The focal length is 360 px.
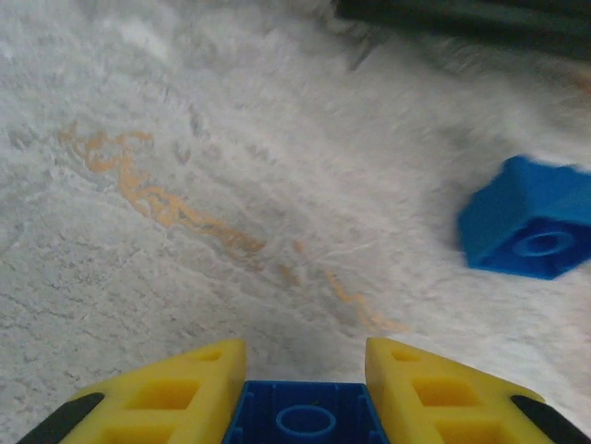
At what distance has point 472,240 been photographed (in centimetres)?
11.3

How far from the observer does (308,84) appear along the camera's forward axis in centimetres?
12.0

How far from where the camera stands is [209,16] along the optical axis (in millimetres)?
118

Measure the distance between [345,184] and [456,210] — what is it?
0.131 feet

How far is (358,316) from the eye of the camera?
0.118 metres

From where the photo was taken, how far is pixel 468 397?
68 mm

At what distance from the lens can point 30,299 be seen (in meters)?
0.107

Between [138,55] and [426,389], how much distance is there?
0.122m

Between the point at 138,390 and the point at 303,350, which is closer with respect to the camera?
the point at 138,390

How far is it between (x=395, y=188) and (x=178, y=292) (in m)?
0.078

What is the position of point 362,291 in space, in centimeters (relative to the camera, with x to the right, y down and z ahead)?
(2.0, 2.3, 11.9)

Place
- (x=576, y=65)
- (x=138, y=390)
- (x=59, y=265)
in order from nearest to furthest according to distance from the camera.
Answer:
(x=138, y=390), (x=59, y=265), (x=576, y=65)

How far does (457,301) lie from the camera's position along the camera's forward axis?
0.123 m

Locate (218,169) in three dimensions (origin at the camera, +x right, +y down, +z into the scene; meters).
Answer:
(-0.026, -0.017, 0.115)

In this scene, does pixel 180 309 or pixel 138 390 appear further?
pixel 180 309

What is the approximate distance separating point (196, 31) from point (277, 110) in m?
0.037

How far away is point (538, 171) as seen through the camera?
3.83 inches

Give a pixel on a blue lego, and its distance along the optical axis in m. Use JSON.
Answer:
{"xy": [305, 418], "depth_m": 0.080}
